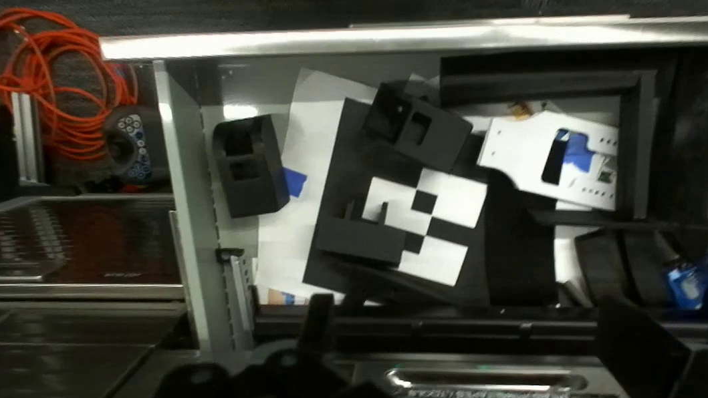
[request] Would a 2.2 centimeters slot accommodate the small matte black hollow block at <247, 152> widthwise? Return a boolean.
[reply] false
[request] How long is the small matte black hollow block at <247, 152> from one end to the other?
[reply] 8.4 centimeters
[request] How far into the scene is the small matte black hollow block at <247, 152>, counting from the camera?
[reply] 41.6 centimeters
